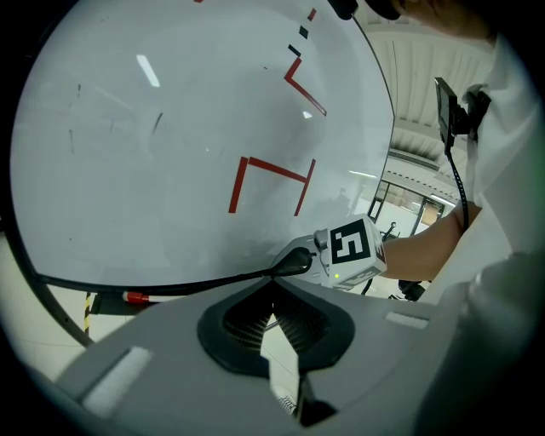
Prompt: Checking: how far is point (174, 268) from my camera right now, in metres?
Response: 0.158 metres

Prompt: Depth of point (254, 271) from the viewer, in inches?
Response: 10.4 inches

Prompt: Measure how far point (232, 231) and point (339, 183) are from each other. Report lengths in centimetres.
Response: 31.0 centimetres

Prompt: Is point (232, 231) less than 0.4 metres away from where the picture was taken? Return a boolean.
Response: True

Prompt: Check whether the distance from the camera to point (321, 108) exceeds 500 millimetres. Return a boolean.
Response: False

